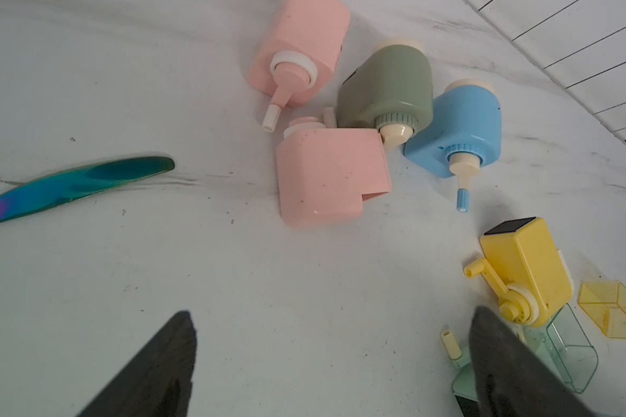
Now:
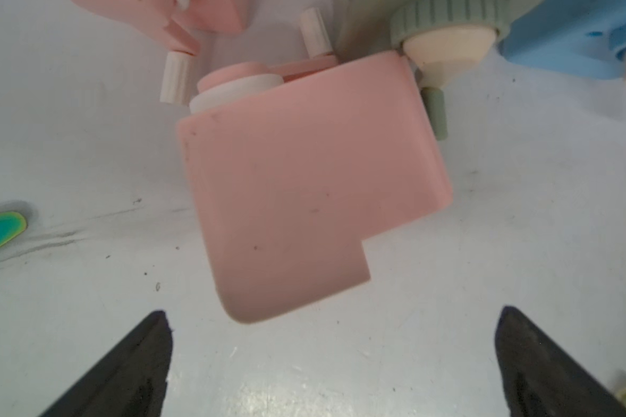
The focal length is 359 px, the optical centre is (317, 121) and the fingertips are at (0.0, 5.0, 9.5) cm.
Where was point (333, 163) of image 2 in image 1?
[354, 162]
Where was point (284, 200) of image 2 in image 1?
[335, 170]
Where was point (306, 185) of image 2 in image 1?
[344, 167]
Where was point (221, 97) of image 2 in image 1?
[310, 126]
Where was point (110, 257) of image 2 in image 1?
[210, 198]
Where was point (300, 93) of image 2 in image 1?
[345, 133]
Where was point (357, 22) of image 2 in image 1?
[364, 115]
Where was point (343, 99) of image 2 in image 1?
[360, 140]
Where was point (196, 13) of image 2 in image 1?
[293, 93]
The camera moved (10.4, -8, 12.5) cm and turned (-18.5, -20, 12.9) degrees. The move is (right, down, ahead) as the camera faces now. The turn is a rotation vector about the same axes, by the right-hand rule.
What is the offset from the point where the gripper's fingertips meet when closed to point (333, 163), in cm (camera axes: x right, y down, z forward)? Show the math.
Same point in image 1: (354, 162)
Lens distortion: small
Without the rotation = (354, 162) rotated by (18.5, 20, -12.9) degrees = (489, 16)
Parallax in x = 489 - 333 = 156 px
Pixels from centre = 489 - 317 = 172 px
Depth = (focal length * move right - pixels from centre * move ahead) / parallax = (359 * 10.4 - 172 * 12.5) / 156 = (3733.6 - 2150) / 156 = 1583.6 / 156 = 10.2 cm
Right of the camera = (x - centre x) * depth / focal length = (333 - 317) * 10.2 / 359 = 0.5 cm
Down from the camera = (y - centre y) * depth / focal length = (163 - 121) * 10.2 / 359 = 1.2 cm
From the fingertips = (right, down, depth) - fingertips = (0.5, 1.2, 10.2) - (0.0, 5.0, 9.5) = (0.5, -3.8, 0.7) cm
Is that point where the fingertips would close? no
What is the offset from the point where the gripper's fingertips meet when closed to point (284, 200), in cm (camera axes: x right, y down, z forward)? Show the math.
Same point in image 1: (335, 170)
Lens distortion: small
Without the rotation = (335, 170) rotated by (18.5, 20, -12.9) degrees = (467, 31)
Parallax in x = 467 - 284 = 183 px
Pixels from centre = 467 - 317 = 150 px
Depth = (focal length * move right - pixels from centre * move ahead) / parallax = (359 * 10.4 - 150 * 12.5) / 183 = (3733.6 - 1875) / 183 = 1858.6 / 183 = 10.2 cm
Right of the camera = (x - centre x) * depth / focal length = (284 - 317) * 10.2 / 359 = -0.9 cm
Down from the camera = (y - centre y) * depth / focal length = (200 - 121) * 10.2 / 359 = 2.2 cm
From the fingertips = (right, down, depth) - fingertips = (-0.9, 2.2, 10.2) - (0.0, 5.0, 9.5) = (-0.9, -2.8, 0.7) cm
Is that point where the fingertips would close? no
